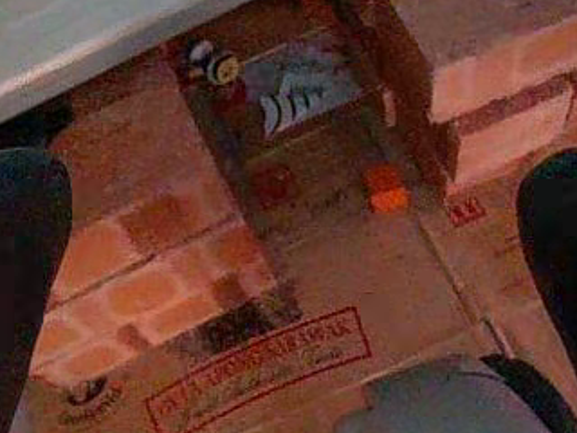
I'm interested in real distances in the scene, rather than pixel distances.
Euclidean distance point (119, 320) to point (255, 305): 4.6 inches
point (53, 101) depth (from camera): 19.7 inches
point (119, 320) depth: 21.7 inches
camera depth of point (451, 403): 10.3 inches
